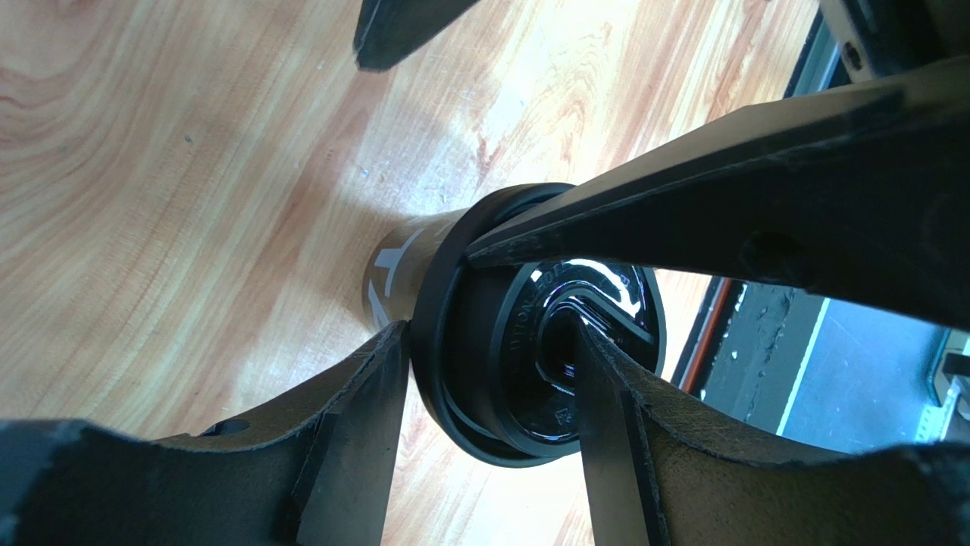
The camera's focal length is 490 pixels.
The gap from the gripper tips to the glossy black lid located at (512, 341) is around 2.5 centimetres.
